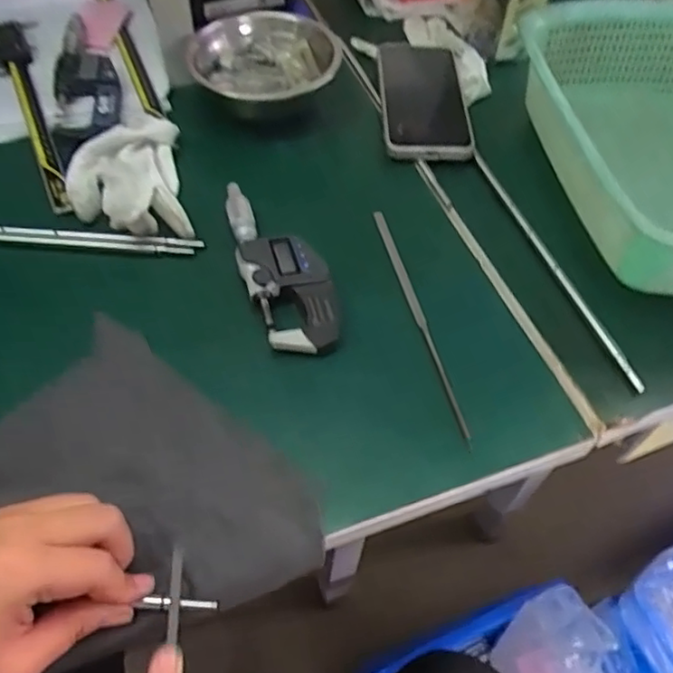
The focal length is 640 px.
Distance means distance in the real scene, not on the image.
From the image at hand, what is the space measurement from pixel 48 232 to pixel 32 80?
15.8 cm

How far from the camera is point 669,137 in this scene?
54.4 cm

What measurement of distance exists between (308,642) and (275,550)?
2.321 feet

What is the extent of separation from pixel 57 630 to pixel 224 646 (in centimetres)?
72.0

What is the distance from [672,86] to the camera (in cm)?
58.6

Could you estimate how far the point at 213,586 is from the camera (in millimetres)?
322

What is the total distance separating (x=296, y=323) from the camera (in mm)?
409

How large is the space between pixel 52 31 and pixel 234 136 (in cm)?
17.8

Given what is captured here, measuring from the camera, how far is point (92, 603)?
0.973ft

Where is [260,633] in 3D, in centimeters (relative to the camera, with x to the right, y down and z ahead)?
(-11.4, 44.4, 95.4)

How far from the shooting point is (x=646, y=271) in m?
0.434

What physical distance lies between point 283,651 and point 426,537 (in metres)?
0.291

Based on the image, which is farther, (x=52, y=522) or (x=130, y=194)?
(x=130, y=194)

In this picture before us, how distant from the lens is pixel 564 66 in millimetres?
562

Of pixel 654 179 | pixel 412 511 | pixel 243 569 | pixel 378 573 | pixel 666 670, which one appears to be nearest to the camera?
pixel 243 569

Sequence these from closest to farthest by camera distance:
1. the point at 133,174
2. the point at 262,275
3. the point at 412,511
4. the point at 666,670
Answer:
the point at 412,511 → the point at 262,275 → the point at 133,174 → the point at 666,670

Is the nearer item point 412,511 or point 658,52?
point 412,511

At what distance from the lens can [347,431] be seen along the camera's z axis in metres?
0.431

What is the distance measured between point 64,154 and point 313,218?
21.5 cm

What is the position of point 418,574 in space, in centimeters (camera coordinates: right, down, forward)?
(13.5, 39.4, 105.7)

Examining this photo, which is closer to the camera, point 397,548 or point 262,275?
point 262,275

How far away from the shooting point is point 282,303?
0.425m

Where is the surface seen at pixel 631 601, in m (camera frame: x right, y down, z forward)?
(0.342, 0.306, 0.739)
